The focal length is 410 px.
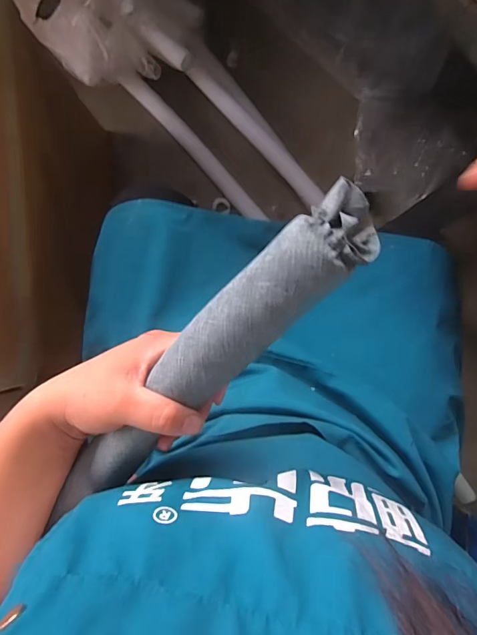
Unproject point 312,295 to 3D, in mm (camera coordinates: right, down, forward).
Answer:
(37, -11, 210)

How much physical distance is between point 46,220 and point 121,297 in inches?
9.89

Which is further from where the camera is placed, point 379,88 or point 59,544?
point 379,88

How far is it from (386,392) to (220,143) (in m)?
0.78

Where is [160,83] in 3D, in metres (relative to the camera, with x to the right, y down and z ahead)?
(-0.190, -0.568, 1.005)

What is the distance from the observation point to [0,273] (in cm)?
51.3

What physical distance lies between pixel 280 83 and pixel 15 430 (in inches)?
42.48

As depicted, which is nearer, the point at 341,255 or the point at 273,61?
the point at 341,255

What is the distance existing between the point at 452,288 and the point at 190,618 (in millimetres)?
461

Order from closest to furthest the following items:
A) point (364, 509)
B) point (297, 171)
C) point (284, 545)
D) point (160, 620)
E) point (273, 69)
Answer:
1. point (160, 620)
2. point (284, 545)
3. point (364, 509)
4. point (297, 171)
5. point (273, 69)

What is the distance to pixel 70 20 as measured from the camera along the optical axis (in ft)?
2.89

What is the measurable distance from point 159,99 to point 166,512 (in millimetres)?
1021

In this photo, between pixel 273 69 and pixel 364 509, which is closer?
pixel 364 509

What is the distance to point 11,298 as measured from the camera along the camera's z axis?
1.738 ft

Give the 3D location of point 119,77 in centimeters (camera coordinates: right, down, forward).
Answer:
(-28.3, -57.4, 98.7)

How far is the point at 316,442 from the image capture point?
357mm

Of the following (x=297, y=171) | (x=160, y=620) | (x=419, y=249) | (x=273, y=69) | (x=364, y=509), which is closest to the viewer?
(x=160, y=620)

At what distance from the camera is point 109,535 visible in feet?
0.74

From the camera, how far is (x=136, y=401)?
0.25 meters

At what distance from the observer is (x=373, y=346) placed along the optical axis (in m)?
0.48

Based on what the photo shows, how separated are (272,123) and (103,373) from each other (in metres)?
1.03

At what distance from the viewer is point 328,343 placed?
1.620ft

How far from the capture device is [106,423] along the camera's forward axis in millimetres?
255
